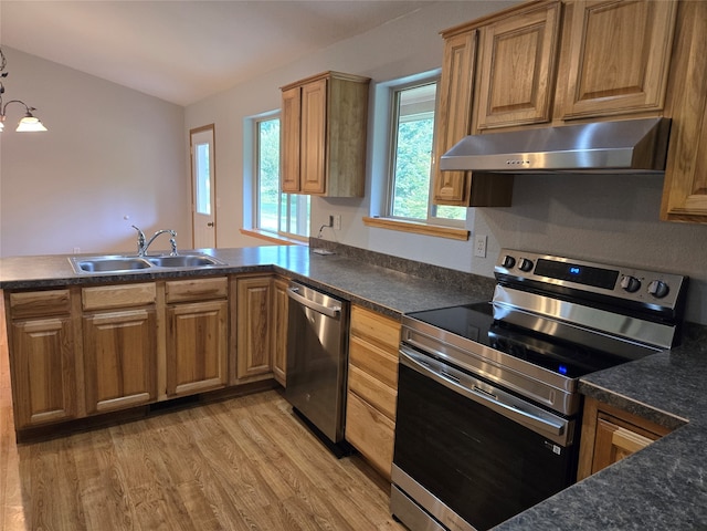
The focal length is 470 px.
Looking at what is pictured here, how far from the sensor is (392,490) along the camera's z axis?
1.99 m

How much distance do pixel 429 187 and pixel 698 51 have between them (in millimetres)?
1592

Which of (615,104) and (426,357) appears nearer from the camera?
(615,104)

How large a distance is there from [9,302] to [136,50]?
3265mm

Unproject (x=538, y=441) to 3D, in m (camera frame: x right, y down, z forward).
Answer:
(0.54, 0.51, 1.37)

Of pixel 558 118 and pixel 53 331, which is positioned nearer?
pixel 558 118

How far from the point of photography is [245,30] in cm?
344

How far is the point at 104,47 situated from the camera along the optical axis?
4.70 meters

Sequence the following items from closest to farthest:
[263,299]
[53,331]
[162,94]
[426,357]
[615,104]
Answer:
1. [615,104]
2. [426,357]
3. [53,331]
4. [263,299]
5. [162,94]

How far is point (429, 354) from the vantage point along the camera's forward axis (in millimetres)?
1775

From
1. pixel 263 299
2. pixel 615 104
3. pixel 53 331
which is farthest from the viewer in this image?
pixel 263 299

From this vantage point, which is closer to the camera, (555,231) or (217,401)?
(555,231)

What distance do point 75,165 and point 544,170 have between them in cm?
608

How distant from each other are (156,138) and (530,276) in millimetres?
5883

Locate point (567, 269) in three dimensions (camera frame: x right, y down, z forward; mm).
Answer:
(858, 16, 1887)

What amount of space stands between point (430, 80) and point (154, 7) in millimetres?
2195

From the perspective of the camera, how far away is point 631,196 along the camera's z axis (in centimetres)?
174

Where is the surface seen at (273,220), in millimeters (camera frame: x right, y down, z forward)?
(-808, -451, 4738)

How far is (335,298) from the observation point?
2361 mm

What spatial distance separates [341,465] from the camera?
2365 millimetres

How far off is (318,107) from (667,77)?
6.68ft

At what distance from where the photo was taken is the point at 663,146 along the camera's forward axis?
4.58ft

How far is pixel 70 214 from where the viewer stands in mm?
6043
